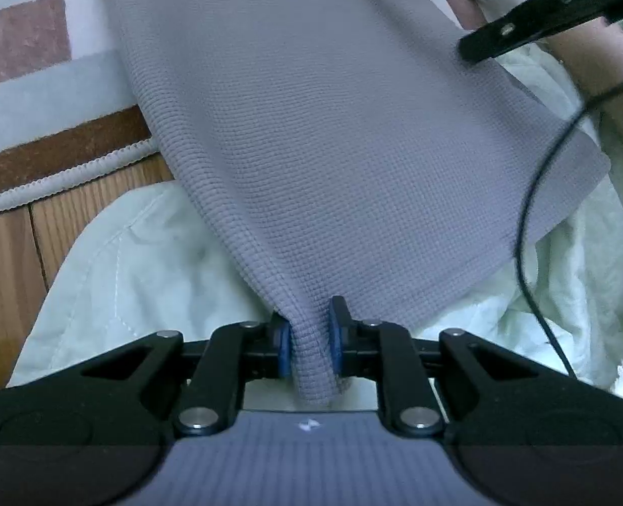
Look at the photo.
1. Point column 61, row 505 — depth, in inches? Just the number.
1.4
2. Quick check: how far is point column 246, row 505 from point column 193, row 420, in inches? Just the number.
0.9
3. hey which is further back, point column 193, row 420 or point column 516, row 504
point column 193, row 420
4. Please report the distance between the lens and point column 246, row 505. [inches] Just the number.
1.8
